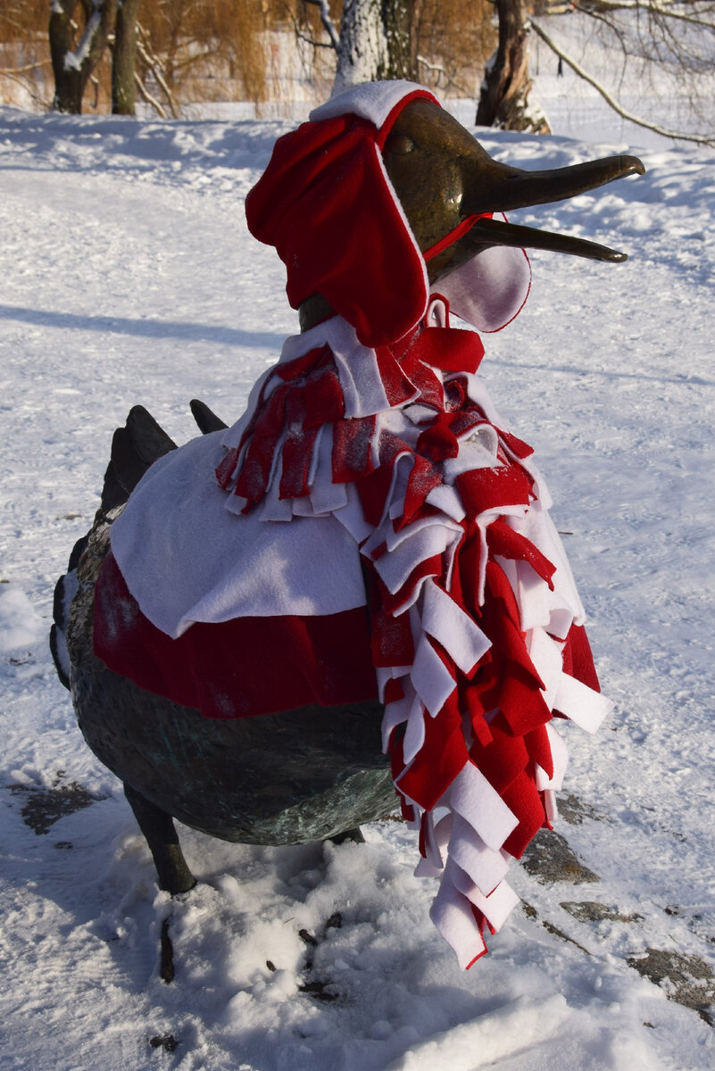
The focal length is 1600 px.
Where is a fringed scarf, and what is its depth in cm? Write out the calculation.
Position in the image: (436, 587)
Opposite edges: (339, 319), (511, 909)
Apparent size = √((511 − 339)² + (909 − 319)²) = 615 px
Real size ≈ 63.8 cm
Distance = focal length × real size ÷ apparent size = 1600 × 63.8 ÷ 615 = 166.0 cm
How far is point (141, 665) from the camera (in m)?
1.805
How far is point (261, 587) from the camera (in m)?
1.662
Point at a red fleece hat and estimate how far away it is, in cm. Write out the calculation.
Position in the image: (345, 214)
Opposite edges: (328, 103), (366, 344)
Apparent size = √((366 − 328)² + (344 − 103)²) = 244 px
Real size ≈ 25.6 cm
Distance = focal length × real size ÷ apparent size = 1600 × 25.6 ÷ 244 = 167.9 cm
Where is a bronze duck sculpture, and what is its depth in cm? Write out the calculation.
Position in the image: (308, 739)
Opposite edges: (161, 880), (450, 116)
Apparent size = √((450 − 161)² + (880 − 116)²) = 817 px
Real size ≈ 93.0 cm
Distance = focal length × real size ÷ apparent size = 1600 × 93.0 ÷ 817 = 182.1 cm
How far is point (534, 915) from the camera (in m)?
2.154
